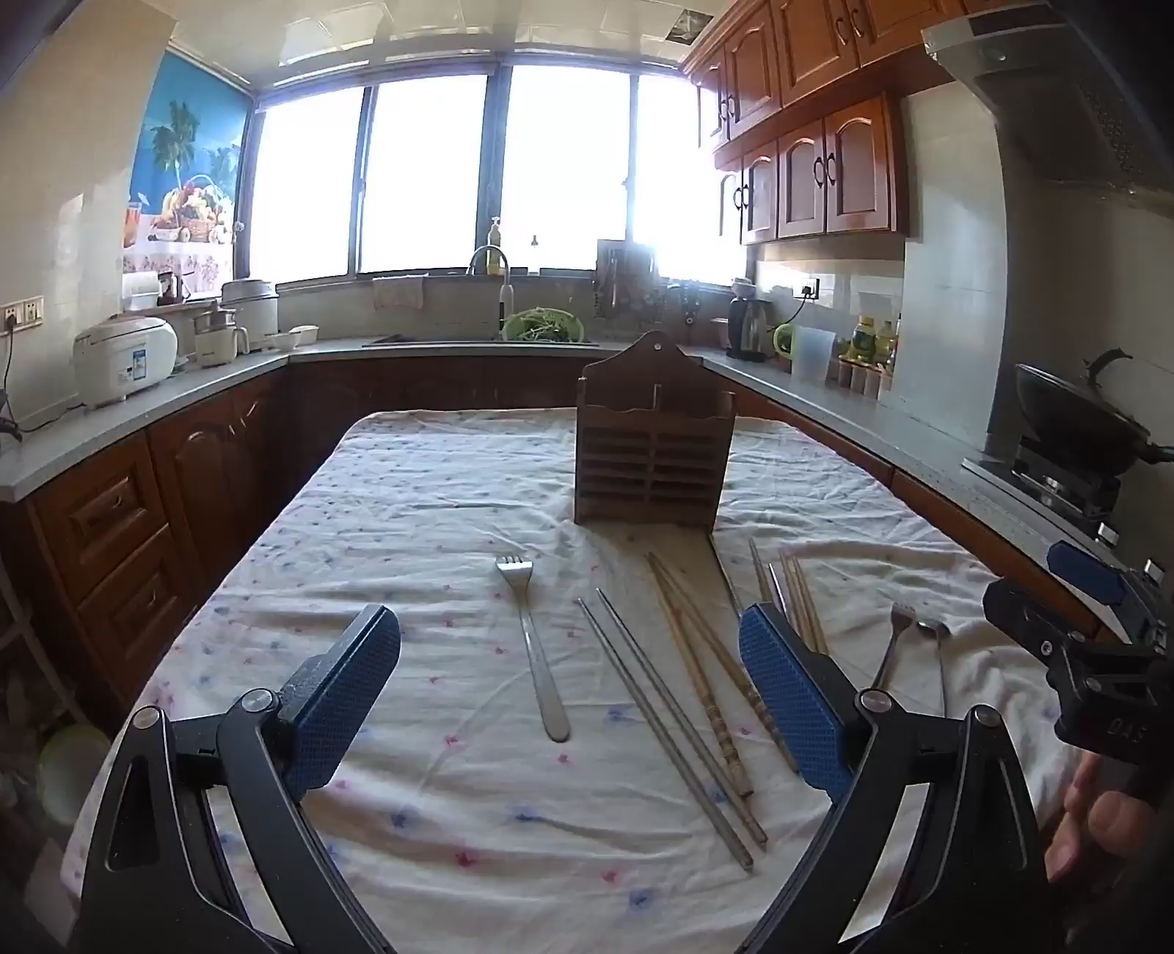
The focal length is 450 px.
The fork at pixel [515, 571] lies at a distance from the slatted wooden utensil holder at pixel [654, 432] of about 18 centimetres.
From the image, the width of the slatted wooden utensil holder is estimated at 14 centimetres.
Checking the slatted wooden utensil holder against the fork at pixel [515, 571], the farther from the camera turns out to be the slatted wooden utensil holder.
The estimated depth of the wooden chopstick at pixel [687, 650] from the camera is 28 centimetres.
